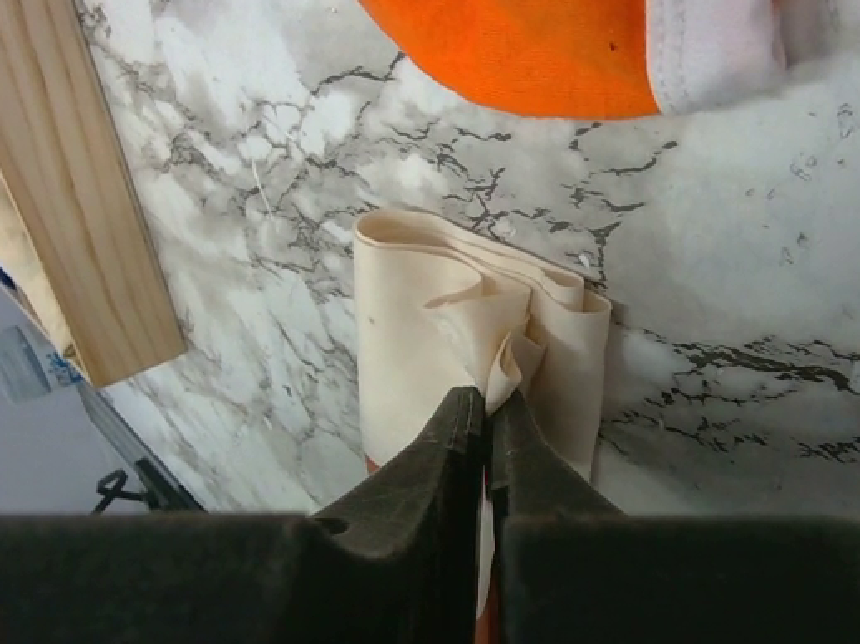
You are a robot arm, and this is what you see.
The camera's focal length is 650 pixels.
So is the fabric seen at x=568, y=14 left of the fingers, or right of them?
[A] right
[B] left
[A]
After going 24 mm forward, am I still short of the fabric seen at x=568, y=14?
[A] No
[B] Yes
[A]
